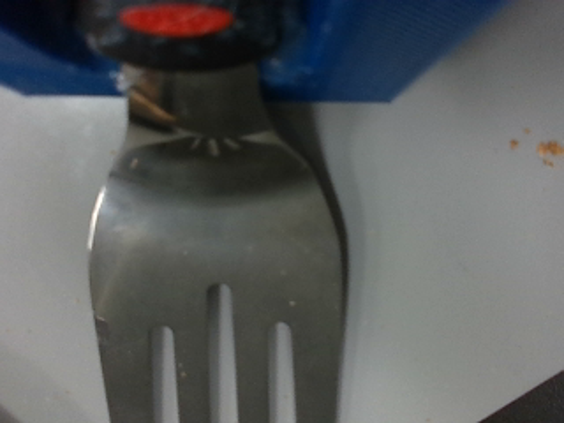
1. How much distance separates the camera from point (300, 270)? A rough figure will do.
3in.
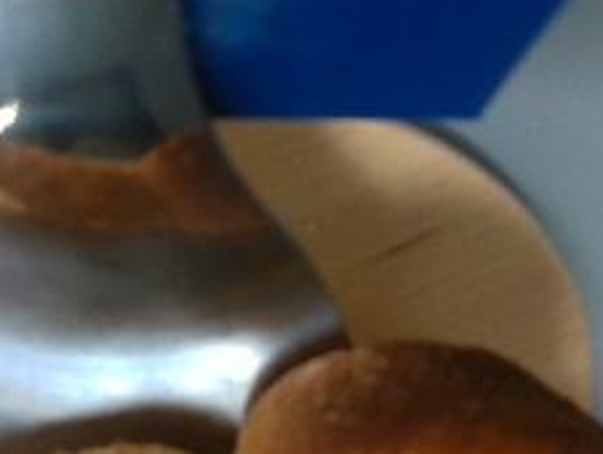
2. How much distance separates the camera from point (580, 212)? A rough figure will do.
5in.
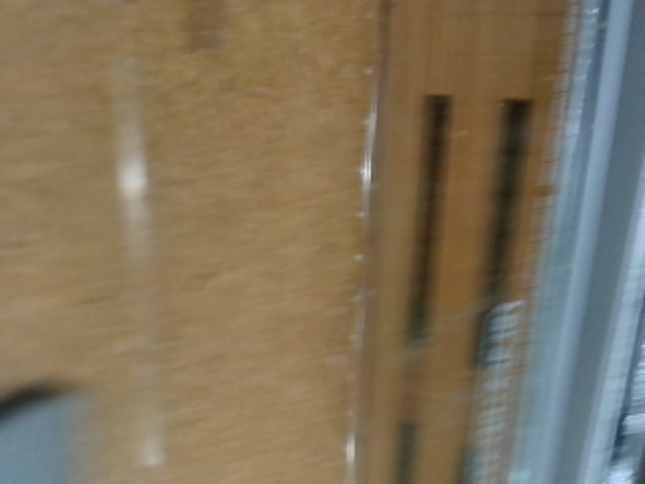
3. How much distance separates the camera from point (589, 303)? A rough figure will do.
7in.
